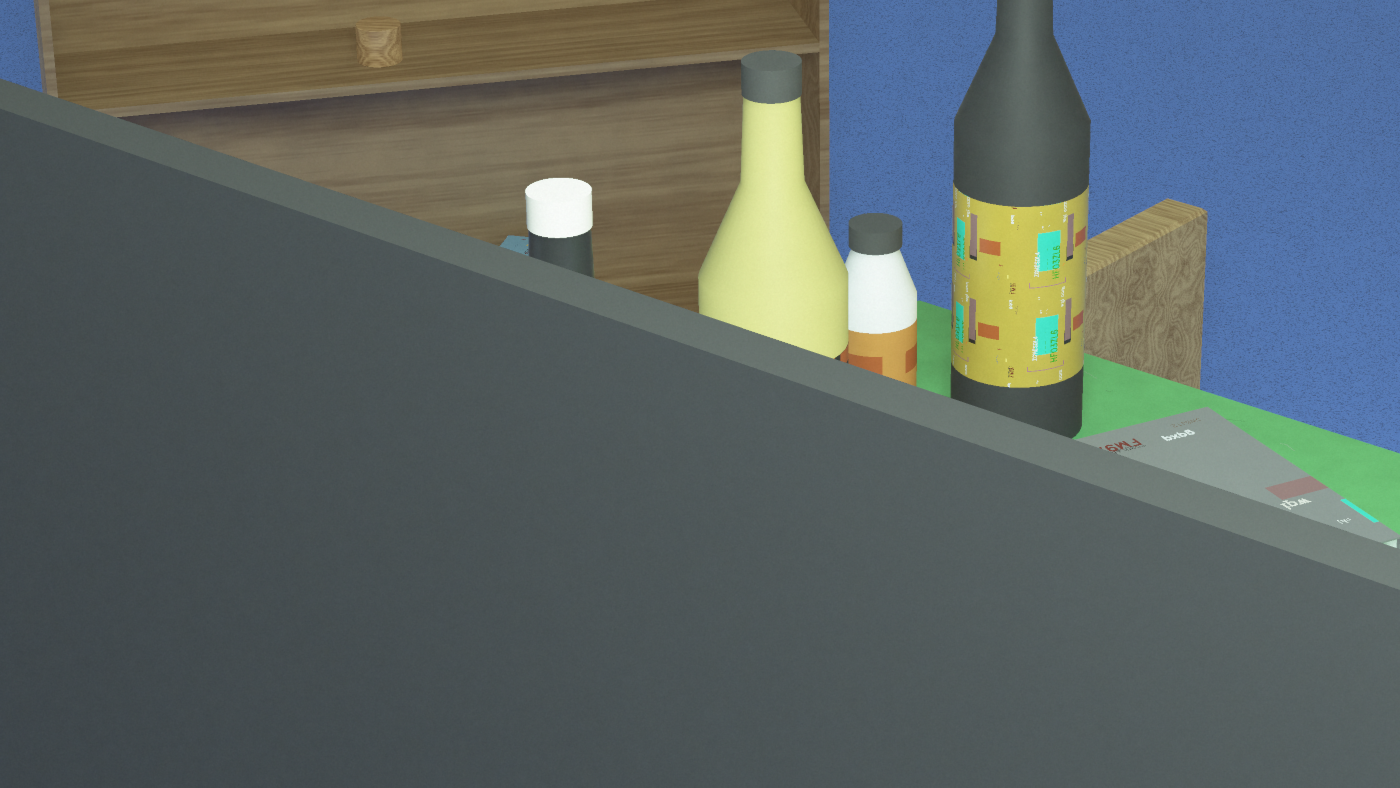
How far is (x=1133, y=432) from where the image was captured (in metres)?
2.098

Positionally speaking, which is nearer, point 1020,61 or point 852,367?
point 852,367

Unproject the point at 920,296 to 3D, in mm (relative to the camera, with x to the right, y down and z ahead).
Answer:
(227, -100, 3831)

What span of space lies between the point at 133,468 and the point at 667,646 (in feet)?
0.846

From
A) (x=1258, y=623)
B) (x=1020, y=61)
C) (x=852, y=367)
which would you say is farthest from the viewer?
(x=1020, y=61)

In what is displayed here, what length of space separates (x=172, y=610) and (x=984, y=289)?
2.674 ft

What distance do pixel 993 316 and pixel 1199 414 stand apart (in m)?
0.135

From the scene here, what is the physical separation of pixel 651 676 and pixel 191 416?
8.55 inches

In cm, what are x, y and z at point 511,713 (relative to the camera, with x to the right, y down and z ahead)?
(-6.3, 10.7, 124.9)

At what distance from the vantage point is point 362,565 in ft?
4.184

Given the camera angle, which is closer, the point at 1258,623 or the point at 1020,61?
the point at 1258,623

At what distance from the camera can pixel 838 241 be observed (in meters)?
3.965

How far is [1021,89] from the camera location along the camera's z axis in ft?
6.682

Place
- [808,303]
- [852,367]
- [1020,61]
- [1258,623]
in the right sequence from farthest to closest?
[1020,61]
[808,303]
[852,367]
[1258,623]

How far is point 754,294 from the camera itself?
6.066ft

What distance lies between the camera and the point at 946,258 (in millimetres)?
3919

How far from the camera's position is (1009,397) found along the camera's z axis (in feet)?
6.900

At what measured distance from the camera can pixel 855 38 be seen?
453.7 centimetres

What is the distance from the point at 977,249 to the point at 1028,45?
0.392 ft

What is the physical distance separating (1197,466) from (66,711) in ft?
2.686

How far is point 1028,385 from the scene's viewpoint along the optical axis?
209.9 cm

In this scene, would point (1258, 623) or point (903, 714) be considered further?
point (903, 714)

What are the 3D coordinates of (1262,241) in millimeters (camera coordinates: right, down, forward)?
(596, -162, 3946)
